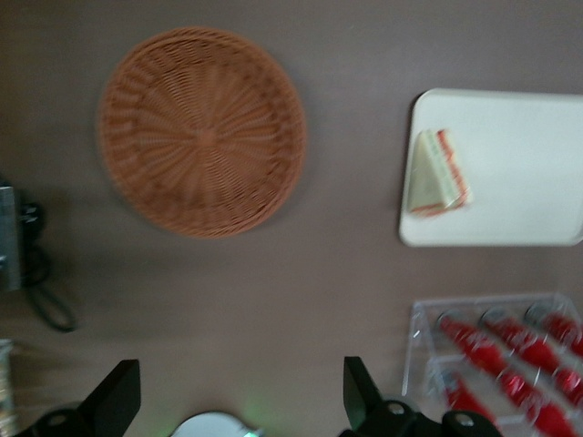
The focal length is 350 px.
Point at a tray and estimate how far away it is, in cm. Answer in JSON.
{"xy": [519, 154], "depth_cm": 61.8}
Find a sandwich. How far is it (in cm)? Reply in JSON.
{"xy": [437, 173], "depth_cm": 55.8}
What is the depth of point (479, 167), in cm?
61.6
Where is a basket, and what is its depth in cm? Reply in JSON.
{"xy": [201, 132], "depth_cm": 54.1}
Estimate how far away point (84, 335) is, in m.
0.624
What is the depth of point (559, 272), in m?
0.695
